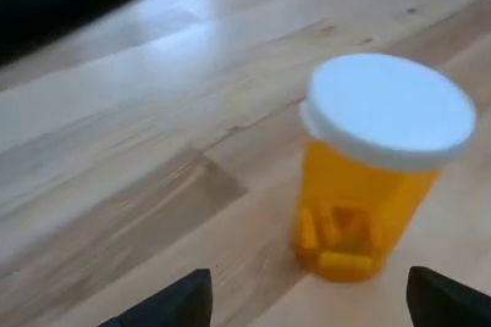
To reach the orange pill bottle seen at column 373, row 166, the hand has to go right.
